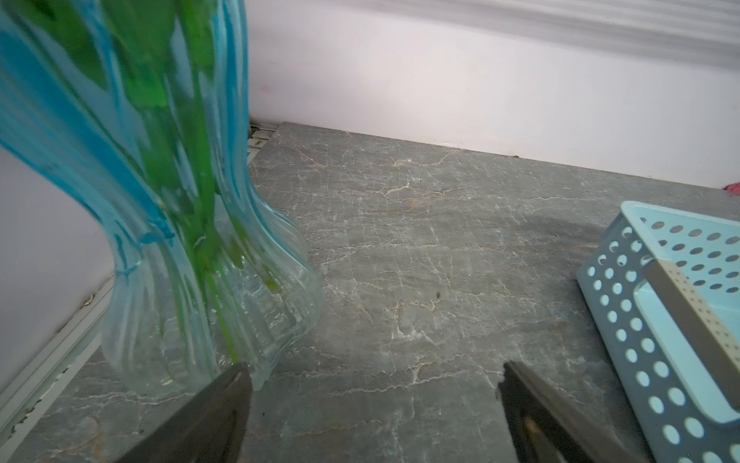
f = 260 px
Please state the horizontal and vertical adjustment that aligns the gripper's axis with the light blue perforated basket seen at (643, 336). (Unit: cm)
19 to the right and 6 down
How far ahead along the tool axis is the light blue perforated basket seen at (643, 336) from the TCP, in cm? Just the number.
7
